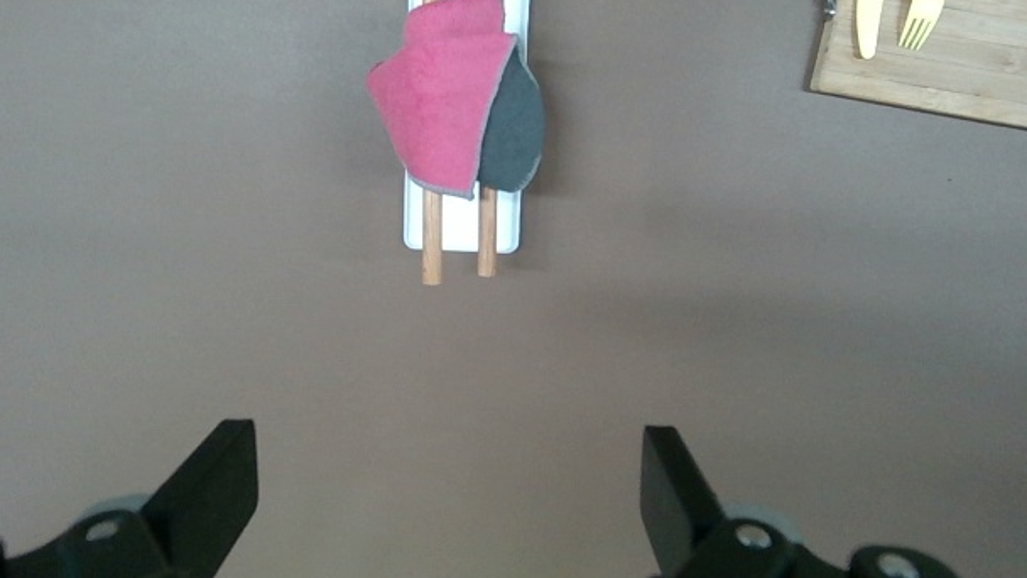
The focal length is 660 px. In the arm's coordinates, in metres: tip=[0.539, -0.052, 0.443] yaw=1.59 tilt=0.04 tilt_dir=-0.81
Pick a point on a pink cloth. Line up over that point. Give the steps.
Pink cloth: pixel (436, 90)
Where the gripper would land: (492, 243)
Gap right in the picture: about -0.035 m
Gap up in the picture: about 0.115 m
Picture right, in the arm's axes = (cos(yaw), sin(yaw)) = (cos(1.59), sin(1.59)) = (-0.019, 1.000)
Picture up, in the arm's axes = (-sin(yaw), cos(yaw)) = (-1.000, -0.019)
Move = gap right * picture right + gap up * picture up = -0.035 * (-0.019, 1.000) + 0.115 * (-1.000, -0.019) = (-0.114, -0.037) m
Goal = tip + move = (0.539, -0.052) + (-0.114, -0.037) = (0.425, -0.089) m
Length of the move = sqrt((-0.114)^2 + (-0.037)^2) = 0.120 m
Lined up before the move (within 0.02 m)? 0.120 >= 0.02, so no
